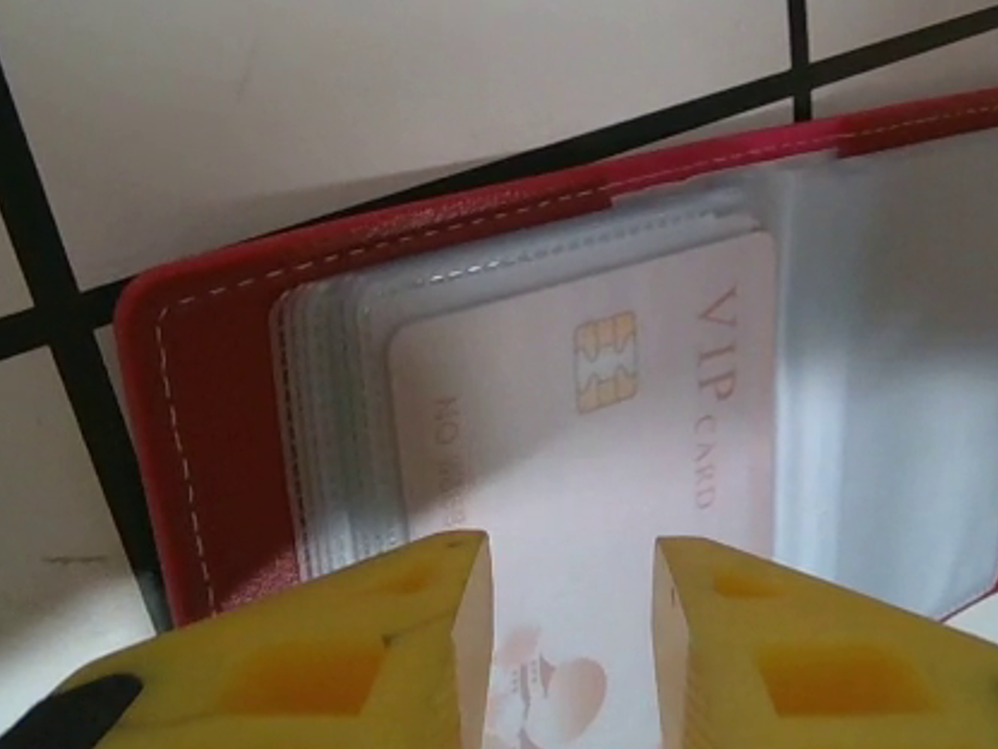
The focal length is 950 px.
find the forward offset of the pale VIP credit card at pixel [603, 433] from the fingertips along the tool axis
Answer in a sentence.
The forward distance from the fingertips along the gripper's axis to the pale VIP credit card at pixel [603, 433] is 2.4cm.
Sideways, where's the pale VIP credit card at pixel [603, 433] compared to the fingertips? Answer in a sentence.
The off-center distance of the pale VIP credit card at pixel [603, 433] from the gripper centerline is 0.4cm right.
